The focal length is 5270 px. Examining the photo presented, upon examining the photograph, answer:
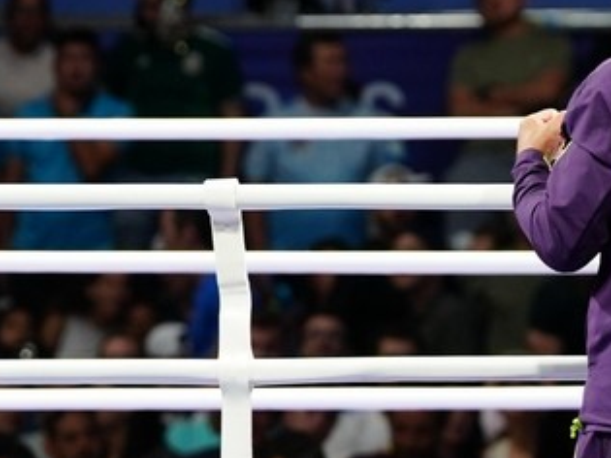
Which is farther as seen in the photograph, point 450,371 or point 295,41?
point 295,41

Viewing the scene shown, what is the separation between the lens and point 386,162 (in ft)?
66.3

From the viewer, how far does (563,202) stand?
8097 mm

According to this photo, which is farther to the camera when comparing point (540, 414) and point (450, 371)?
point (540, 414)

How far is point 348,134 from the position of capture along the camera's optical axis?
1007 cm

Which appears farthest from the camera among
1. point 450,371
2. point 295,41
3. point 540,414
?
point 295,41

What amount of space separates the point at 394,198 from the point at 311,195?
213mm

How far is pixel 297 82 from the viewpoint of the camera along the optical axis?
21.3 m

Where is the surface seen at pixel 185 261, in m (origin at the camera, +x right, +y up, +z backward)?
(-0.23, -0.06, -9.93)

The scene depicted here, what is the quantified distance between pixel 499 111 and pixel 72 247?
176 centimetres

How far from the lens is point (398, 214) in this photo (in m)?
19.6

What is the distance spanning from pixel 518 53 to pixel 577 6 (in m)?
1.79

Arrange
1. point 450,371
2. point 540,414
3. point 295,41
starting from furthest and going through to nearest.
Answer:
point 295,41
point 540,414
point 450,371

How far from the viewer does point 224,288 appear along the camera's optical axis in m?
8.81

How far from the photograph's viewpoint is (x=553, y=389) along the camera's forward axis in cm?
956

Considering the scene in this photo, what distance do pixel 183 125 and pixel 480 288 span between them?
8.33 meters

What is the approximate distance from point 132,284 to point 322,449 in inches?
98.9

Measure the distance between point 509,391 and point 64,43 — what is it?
11.8 m

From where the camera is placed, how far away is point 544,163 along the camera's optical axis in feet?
27.8

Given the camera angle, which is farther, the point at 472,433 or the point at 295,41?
the point at 295,41

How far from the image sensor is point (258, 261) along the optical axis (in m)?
9.45

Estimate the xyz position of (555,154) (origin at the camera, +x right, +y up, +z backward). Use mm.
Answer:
(412, 123, -8691)

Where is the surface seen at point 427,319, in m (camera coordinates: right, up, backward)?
(0.44, -0.32, -18.83)
